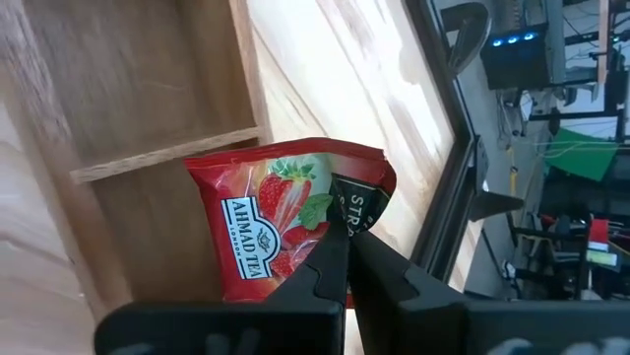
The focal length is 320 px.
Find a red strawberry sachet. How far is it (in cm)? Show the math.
Location: (281, 187)
Endpoints: (212, 233), (395, 180)
Apparent size = √((395 − 212)² + (233 − 180)²) = 191 px
True size ≈ 6.4 cm
Depth = focal length × true size ÷ apparent size = 320 × 6.4 ÷ 191 = 10.7 cm
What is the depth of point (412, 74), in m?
0.330
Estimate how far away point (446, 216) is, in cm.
37.2
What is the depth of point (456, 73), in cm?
35.0
